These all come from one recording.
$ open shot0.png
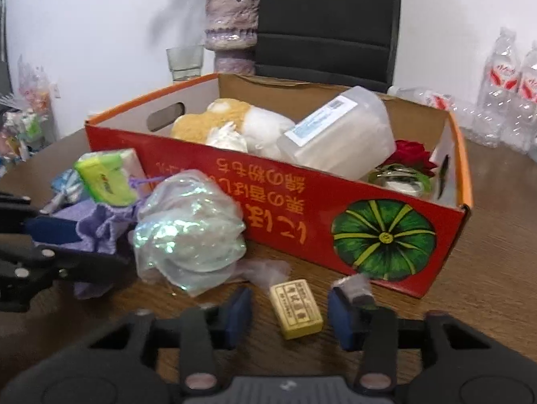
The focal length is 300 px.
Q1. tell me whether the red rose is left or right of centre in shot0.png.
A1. right

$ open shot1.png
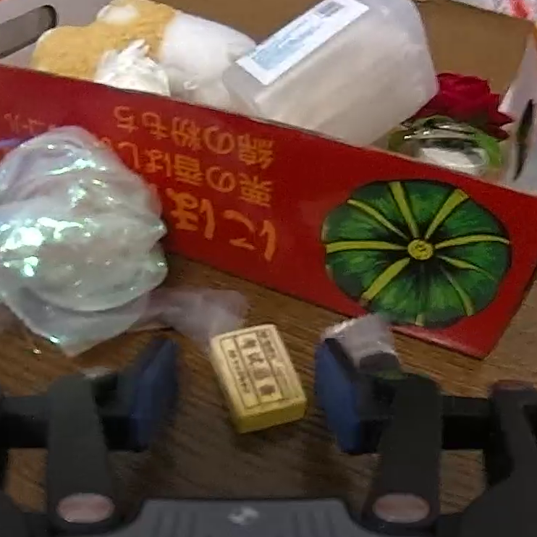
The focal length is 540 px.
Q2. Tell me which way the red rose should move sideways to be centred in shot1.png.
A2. left

